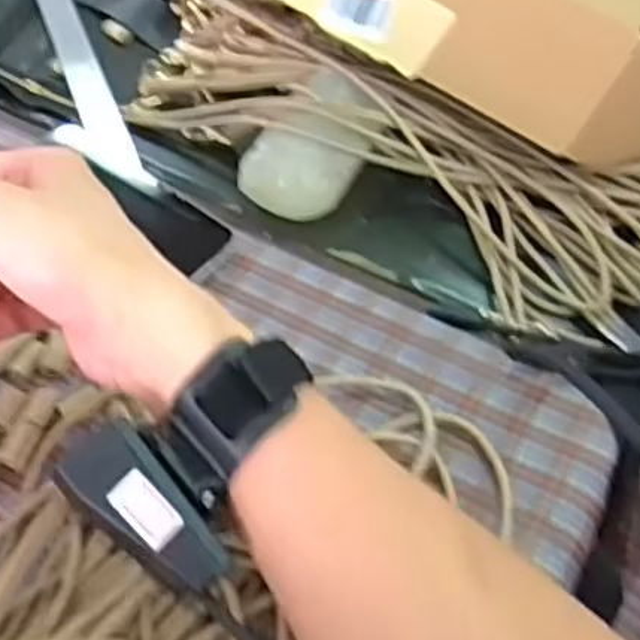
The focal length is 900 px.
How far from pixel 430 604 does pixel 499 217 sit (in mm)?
286

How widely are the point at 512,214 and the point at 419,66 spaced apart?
10.9 cm

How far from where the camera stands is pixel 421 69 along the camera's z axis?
0.548 m

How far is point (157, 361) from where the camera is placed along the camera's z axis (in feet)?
1.111

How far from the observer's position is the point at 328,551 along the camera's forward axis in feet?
1.040

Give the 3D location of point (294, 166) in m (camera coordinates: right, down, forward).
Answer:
(-0.016, -0.095, 0.546)

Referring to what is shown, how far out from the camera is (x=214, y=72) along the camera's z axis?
2.077 ft

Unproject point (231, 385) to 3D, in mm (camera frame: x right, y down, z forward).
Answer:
(-32, 23, 329)

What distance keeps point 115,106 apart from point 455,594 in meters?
0.448

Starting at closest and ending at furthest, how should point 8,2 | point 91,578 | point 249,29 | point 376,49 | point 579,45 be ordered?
point 91,578 < point 579,45 < point 376,49 < point 249,29 < point 8,2

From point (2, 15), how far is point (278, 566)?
1.884ft

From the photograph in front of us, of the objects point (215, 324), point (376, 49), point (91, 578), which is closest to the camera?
point (215, 324)

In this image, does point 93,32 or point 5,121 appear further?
point 93,32

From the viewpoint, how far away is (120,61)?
0.671 m

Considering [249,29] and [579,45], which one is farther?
[249,29]

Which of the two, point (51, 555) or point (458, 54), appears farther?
point (458, 54)

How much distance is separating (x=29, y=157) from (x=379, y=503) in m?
0.202

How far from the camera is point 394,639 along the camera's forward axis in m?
0.308

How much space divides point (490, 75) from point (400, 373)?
0.204 metres

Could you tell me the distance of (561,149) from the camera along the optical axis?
1.684 ft

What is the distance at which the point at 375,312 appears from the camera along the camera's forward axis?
0.468 meters

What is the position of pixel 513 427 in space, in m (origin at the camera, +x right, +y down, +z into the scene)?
(0.089, 0.048, 0.427)

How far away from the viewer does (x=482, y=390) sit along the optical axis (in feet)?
1.436
